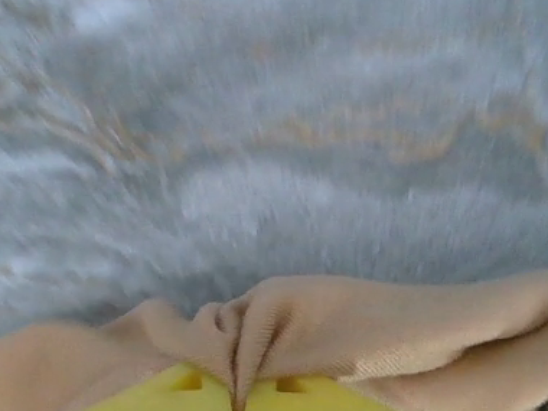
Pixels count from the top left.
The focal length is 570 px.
farther from camera (the spot at pixel 16,144 vs the spot at pixel 224,398): spot at pixel 16,144
range to the spot at pixel 159,305 (m): 0.251
the spot at pixel 362,193 z distance from camera (m): 0.260
sensor-to-spot at pixel 168,118 distance (m): 0.263
